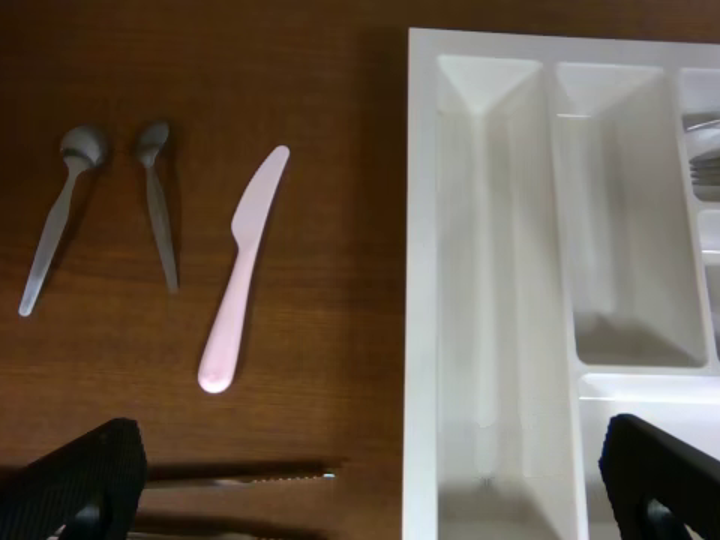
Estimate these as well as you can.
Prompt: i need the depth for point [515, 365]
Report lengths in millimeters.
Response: About 309 millimeters from the camera.

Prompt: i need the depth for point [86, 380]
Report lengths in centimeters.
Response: I'd say 30.7 centimeters.

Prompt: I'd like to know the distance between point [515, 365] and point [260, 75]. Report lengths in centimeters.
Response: Looks like 27.6 centimeters.

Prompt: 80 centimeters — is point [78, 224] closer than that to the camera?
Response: yes

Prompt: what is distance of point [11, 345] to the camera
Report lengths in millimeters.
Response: Close to 312 millimeters.

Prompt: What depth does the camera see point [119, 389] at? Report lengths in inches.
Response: Somewhere near 12.0 inches.

